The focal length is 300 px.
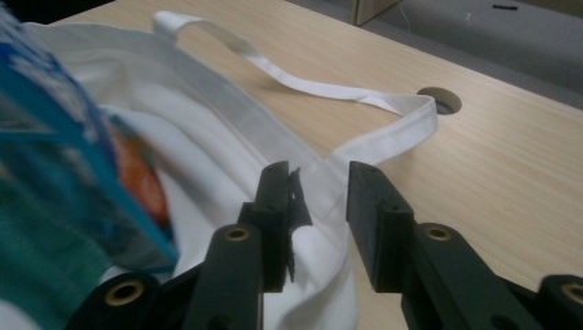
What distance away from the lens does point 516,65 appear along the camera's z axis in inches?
58.06

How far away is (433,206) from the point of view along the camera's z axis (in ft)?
0.811

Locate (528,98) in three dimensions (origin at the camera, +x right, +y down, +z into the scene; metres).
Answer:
(0.263, -0.074, 0.328)

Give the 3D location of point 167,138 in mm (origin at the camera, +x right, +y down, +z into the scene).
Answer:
(-103, -22, 247)

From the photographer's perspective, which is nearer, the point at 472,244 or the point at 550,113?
the point at 472,244

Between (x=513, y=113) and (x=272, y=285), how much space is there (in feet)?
1.139

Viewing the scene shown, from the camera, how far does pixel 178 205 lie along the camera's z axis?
226 mm

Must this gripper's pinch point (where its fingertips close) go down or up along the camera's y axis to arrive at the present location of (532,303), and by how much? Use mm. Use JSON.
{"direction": "down", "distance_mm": 22}

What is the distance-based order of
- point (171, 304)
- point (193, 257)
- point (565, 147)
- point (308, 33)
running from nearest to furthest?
point (171, 304) < point (193, 257) < point (565, 147) < point (308, 33)

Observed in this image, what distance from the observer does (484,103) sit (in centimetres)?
32.3

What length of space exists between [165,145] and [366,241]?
0.204 m

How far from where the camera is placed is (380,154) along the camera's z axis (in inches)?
9.22

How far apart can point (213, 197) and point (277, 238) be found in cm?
16.4

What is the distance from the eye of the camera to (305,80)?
1.155 ft

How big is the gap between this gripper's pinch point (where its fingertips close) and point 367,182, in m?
0.028

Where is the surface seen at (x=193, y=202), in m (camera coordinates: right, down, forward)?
(-0.076, 0.030, 0.232)

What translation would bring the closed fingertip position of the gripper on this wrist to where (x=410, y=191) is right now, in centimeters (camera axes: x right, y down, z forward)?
(9.4, 1.7, 14.4)

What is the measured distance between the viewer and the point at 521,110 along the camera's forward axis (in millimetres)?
316

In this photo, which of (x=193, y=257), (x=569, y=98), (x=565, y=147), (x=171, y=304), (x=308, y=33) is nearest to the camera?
(x=171, y=304)

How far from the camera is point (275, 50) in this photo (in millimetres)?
396

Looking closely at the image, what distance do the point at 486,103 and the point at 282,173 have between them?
0.319 meters

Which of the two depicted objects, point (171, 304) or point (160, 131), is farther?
point (160, 131)

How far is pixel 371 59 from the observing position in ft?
1.241

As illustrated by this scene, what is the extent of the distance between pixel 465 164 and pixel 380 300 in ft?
0.502

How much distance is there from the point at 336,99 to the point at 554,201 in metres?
0.216

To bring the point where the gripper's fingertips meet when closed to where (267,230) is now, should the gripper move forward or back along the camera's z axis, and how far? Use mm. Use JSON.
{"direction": "back", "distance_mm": 37}

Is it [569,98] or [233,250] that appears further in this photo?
[569,98]
